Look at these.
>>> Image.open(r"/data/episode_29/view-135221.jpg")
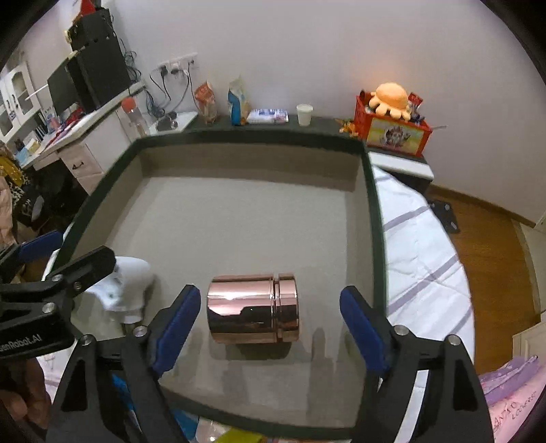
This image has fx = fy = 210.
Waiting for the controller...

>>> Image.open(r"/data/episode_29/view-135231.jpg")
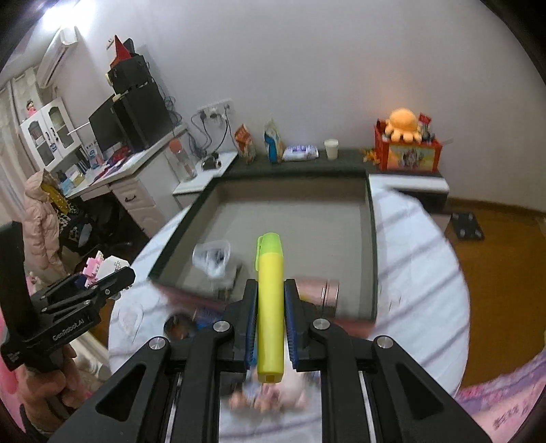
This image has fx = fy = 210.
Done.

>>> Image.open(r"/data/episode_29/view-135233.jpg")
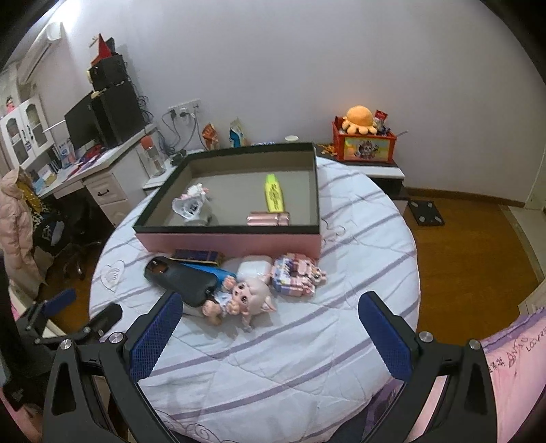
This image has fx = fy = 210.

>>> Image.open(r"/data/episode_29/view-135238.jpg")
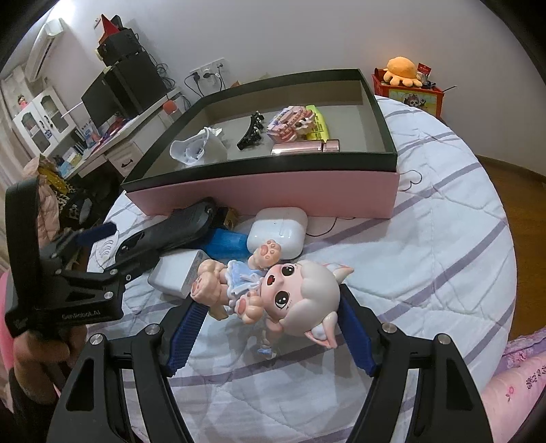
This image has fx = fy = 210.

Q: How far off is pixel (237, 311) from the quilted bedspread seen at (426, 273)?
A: 0.122 m
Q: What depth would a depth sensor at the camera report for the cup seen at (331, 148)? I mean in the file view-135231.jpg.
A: 0.974 m
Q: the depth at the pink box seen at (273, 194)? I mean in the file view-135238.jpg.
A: 0.156 m
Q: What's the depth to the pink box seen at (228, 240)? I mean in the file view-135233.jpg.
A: 0.261 m
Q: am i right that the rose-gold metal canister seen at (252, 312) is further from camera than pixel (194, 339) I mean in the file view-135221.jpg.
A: No
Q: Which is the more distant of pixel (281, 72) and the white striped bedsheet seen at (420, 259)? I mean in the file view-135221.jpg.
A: Pixel (281, 72)
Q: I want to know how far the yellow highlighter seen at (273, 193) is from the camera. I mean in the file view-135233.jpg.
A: 0.343 m
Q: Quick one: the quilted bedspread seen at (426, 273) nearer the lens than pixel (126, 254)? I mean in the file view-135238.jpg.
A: Yes
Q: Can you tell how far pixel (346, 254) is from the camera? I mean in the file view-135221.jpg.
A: 0.172 m
